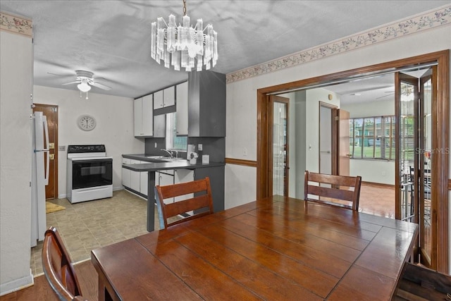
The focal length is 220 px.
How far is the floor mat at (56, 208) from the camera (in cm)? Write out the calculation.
Endpoints: (45, 207), (65, 207)
Actual size ≈ 35.4 cm
Apparent size = 65 − 45 = 20 px
Distance = focal length × actual size ÷ apparent size = 220 × 35.4 ÷ 20 = 389.4 cm
